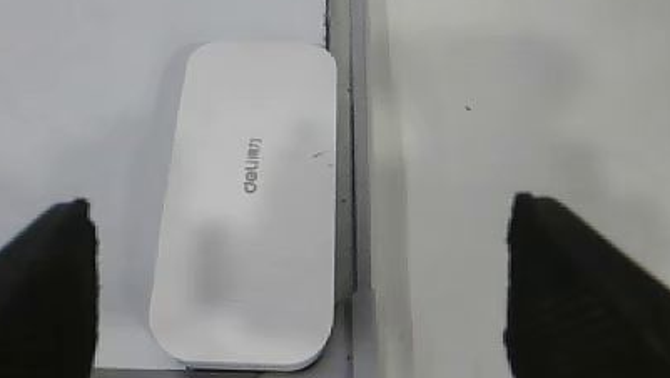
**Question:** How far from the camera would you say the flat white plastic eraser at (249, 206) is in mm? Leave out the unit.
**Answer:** 285

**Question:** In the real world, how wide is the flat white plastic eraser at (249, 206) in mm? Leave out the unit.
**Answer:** 60

